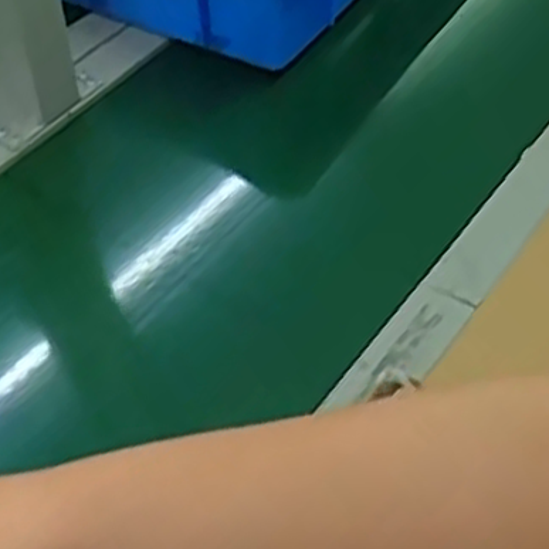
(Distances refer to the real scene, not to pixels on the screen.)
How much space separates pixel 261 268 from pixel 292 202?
7.7 cm

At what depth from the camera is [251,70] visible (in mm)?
826

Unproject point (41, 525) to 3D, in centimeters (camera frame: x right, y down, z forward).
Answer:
(-8.3, 9.0, 35.9)

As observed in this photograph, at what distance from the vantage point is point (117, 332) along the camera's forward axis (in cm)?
95.8

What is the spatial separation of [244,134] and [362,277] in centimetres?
17.0

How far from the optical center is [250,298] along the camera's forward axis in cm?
94.8

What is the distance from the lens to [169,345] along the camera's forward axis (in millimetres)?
961

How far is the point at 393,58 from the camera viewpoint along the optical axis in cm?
96.8

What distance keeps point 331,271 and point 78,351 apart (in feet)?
0.854

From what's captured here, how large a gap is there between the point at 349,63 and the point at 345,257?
174 mm

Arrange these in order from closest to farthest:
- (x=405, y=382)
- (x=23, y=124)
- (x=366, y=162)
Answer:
(x=405, y=382) < (x=23, y=124) < (x=366, y=162)

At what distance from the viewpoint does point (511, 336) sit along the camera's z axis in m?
0.816

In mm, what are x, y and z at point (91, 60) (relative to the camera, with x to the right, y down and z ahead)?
(-150, -176, 815)

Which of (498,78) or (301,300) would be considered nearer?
(498,78)

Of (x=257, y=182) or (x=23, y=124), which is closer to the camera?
(x=23, y=124)

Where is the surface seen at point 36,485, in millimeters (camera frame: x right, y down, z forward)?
(-87, 77, 367)

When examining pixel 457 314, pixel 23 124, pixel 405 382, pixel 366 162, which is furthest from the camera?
pixel 366 162

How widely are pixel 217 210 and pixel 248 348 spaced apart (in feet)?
0.460

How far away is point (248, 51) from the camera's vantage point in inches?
31.11

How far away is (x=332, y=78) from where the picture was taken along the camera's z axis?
0.878 m

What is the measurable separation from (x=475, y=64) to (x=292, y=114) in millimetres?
162

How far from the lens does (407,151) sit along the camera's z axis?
815mm
